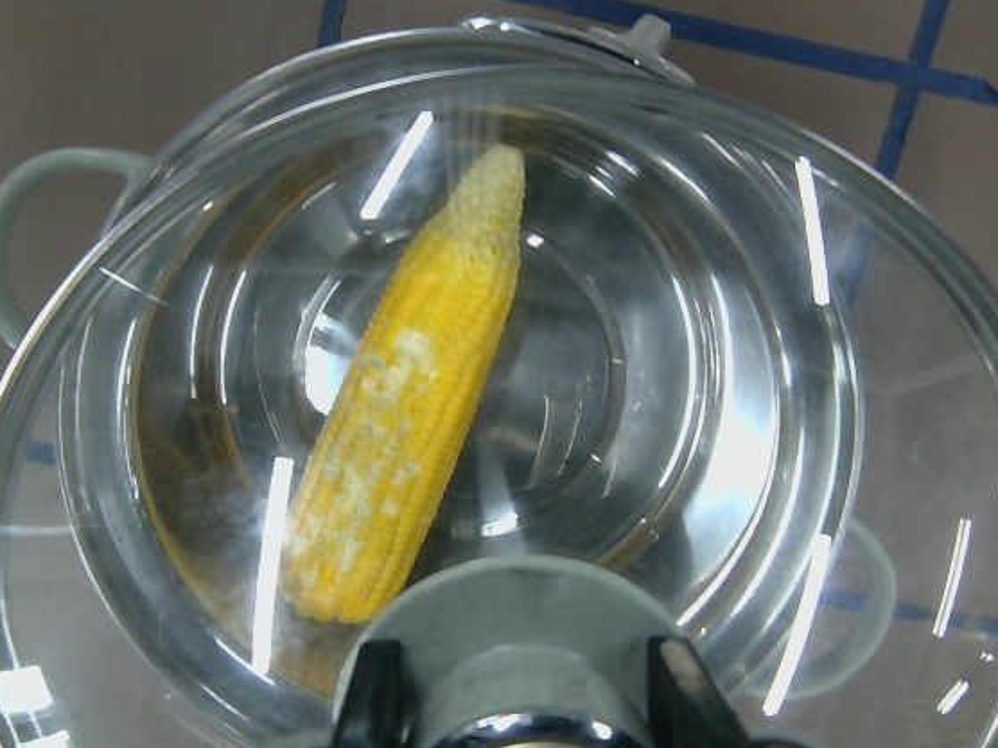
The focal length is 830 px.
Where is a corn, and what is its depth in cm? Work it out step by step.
Location: (392, 438)
Opposite edges: (317, 619), (510, 149)
Size in pixels = √((510 − 317)² + (619 − 149)²) = 508 px
Actual size ≈ 17.3 cm
Distance = focal length × actual size / size in pixels = 830 × 17.3 / 508 = 28.3 cm
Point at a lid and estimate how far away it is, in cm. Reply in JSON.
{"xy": [634, 411], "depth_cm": 28.9}
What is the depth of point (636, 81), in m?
0.167
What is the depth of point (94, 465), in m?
0.210
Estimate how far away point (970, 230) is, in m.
0.363
